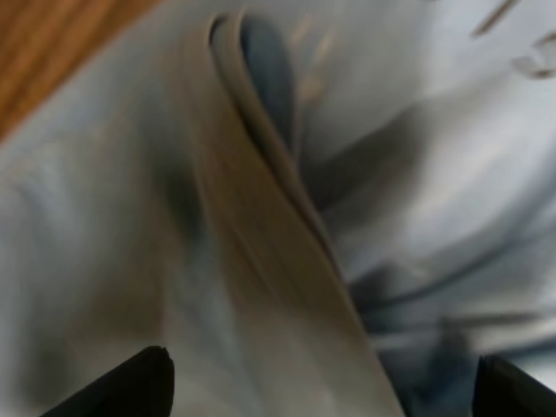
**Question:** From where this photo was taken, how far away is the surface at (157, 111)?
**Answer:** 4.6 inches

**Question:** Where along the depth axis is the surface at (201, 177), counting from the camera?
**Answer:** 4.7 inches

**Question:** Checking: how far is the surface at (149, 262) from my camera right now?
**Answer:** 5.1 inches

**Question:** Give the depth of the surface at (78, 116) relative to the camera.
**Answer:** 4.7 inches

**Question:** Which has more distance from the camera: the surface at (42, 359) or the surface at (489, 168)?
**Answer:** the surface at (42, 359)

**Question:** what depth is the surface at (280, 353) at
**Answer:** 5.0 inches

**Question:** What's the spatial distance between the surface at (280, 353) and the surface at (149, 262)?
**Answer:** 1.8 inches

